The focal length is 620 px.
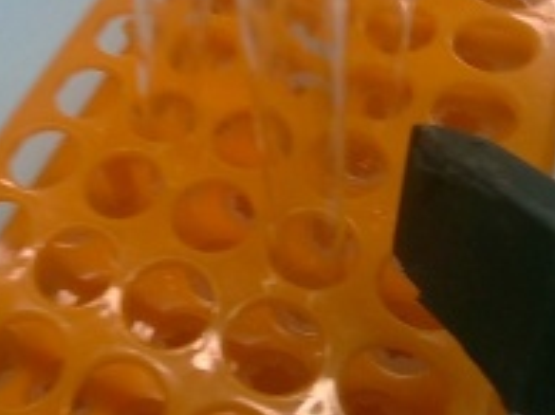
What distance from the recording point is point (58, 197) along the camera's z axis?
13.8cm

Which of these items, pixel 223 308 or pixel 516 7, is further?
pixel 516 7

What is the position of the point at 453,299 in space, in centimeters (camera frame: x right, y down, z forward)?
(2.4, 1.3, 9.3)

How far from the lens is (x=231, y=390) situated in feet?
0.386

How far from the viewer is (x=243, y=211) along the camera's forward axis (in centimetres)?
13.9

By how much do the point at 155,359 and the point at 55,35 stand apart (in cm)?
16.4

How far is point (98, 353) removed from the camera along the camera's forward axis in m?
0.120

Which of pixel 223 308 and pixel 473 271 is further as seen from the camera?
pixel 223 308

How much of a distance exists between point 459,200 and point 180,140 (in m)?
0.075

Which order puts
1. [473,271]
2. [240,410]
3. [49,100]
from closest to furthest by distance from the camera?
[473,271] → [240,410] → [49,100]

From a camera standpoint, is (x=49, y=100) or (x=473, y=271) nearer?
(x=473, y=271)

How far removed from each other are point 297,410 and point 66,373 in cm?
4.4

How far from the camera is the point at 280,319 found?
0.413 ft

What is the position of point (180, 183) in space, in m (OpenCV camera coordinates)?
(-0.022, -0.005, 0.140)

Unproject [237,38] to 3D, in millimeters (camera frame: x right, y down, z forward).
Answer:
(-11, -45, 165)

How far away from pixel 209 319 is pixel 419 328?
0.040 metres

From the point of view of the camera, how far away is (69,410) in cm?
11.4

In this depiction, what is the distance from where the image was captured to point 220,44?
0.164 m

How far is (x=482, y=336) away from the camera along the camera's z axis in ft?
0.290

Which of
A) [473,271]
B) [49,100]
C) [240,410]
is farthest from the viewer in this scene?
[49,100]

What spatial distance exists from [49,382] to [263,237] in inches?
2.07

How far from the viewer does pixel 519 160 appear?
0.300ft
